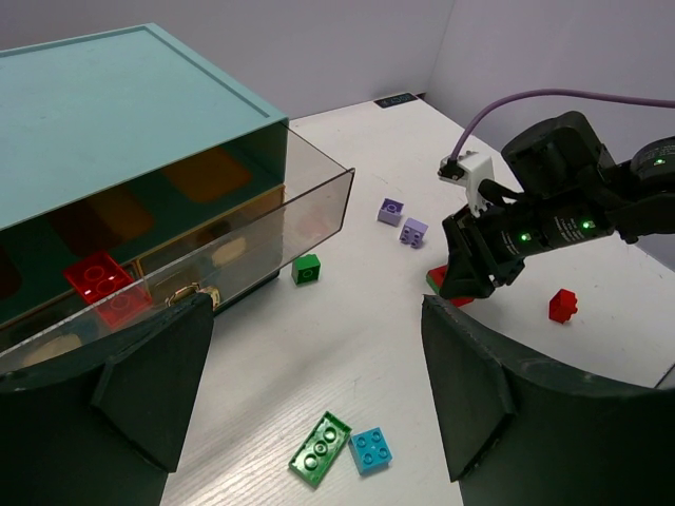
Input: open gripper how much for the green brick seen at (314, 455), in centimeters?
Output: Roughly 3.3 cm.
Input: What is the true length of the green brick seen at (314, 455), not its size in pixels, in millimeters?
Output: Roughly 65 mm.
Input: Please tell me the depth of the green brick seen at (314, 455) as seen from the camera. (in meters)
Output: Roughly 0.393 m.
